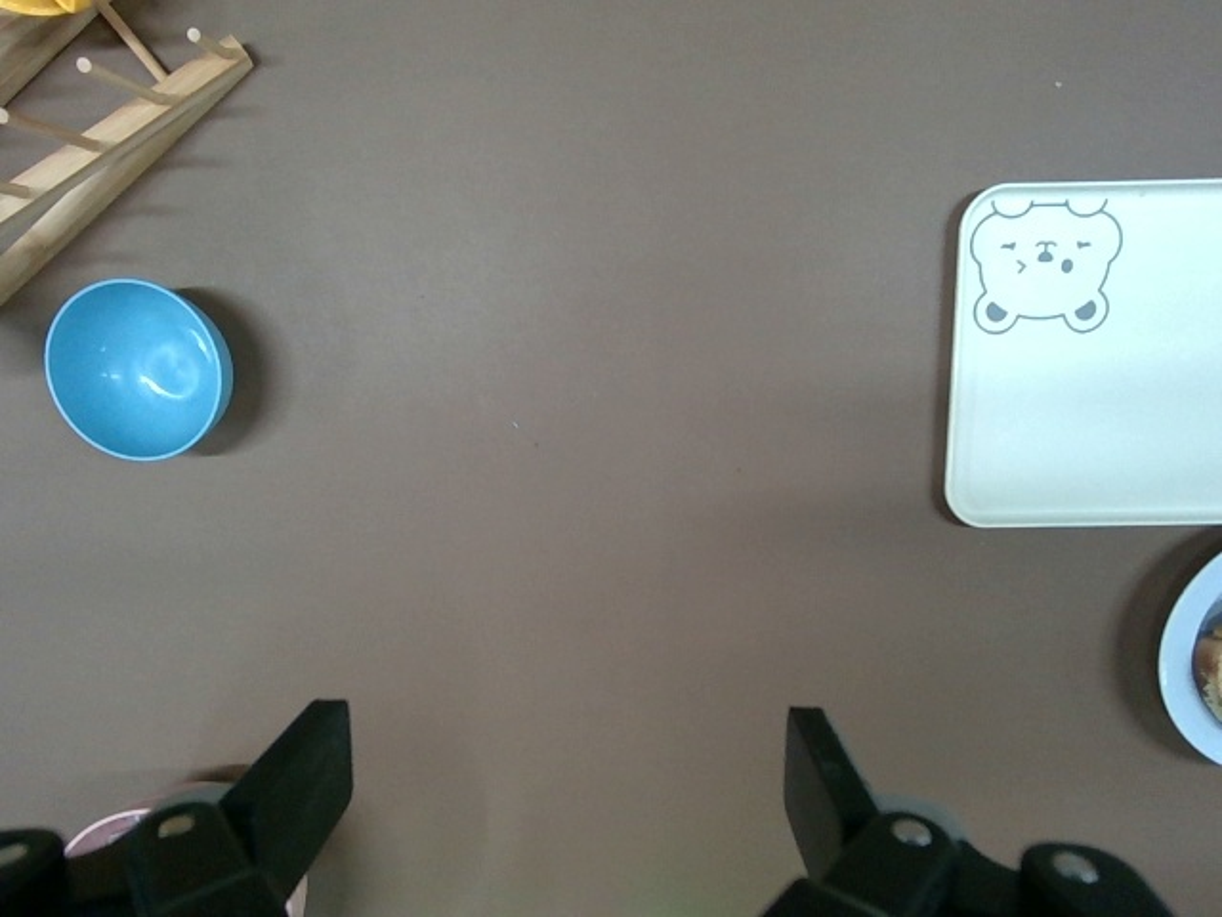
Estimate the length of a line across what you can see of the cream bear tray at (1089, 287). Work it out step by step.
True size ≈ 26.7 cm
Edge pixels: (1083, 184), (1083, 524)
Size in the image = 524 − 184 = 340 px
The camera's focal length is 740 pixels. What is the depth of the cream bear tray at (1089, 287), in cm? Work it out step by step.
Distance = focal length × true size ÷ size in the image = 740 × 26.7 ÷ 340 = 58.1 cm
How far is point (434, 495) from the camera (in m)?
0.61
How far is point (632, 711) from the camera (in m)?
0.64
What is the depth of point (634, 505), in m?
0.61
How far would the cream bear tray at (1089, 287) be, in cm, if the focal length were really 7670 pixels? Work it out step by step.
Distance = focal length × true size ÷ size in the image = 7670 × 26.7 ÷ 340 = 602.3 cm
